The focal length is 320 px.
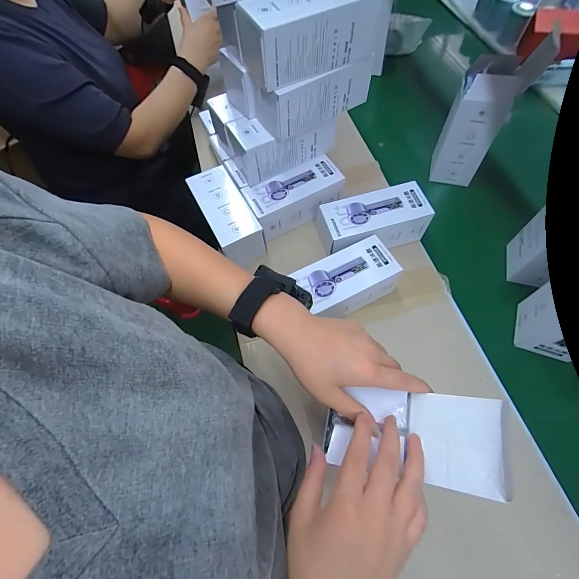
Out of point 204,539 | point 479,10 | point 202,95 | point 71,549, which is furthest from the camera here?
point 479,10

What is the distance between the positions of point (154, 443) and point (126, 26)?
1087 mm

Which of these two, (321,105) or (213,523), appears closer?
(213,523)

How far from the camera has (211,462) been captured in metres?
0.167

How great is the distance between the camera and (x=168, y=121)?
0.682 metres

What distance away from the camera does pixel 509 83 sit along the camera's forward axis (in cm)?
44.6

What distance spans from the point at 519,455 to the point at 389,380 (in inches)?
11.32

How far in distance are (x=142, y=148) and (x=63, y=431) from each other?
2.200ft

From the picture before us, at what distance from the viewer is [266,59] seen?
1.270 ft

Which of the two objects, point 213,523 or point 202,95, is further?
point 202,95

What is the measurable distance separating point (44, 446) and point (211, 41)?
0.924m

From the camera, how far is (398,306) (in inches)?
19.98

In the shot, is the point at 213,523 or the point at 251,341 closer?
the point at 213,523

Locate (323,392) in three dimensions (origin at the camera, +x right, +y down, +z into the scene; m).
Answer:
(0.028, 0.086, 0.267)

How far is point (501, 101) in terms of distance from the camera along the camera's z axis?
0.464 metres

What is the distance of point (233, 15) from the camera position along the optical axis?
0.384 m

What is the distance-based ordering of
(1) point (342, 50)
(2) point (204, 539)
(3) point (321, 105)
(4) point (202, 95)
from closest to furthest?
(2) point (204, 539) → (1) point (342, 50) → (3) point (321, 105) → (4) point (202, 95)

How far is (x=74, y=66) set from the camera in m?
0.588

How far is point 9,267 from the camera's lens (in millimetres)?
142

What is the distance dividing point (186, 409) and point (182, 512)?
0.045 metres

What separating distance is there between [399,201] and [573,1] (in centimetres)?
81.6

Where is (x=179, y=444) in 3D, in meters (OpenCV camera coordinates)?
(-0.055, 0.076, 0.158)

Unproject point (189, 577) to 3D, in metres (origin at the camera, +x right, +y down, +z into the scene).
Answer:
(-0.045, 0.131, 0.145)
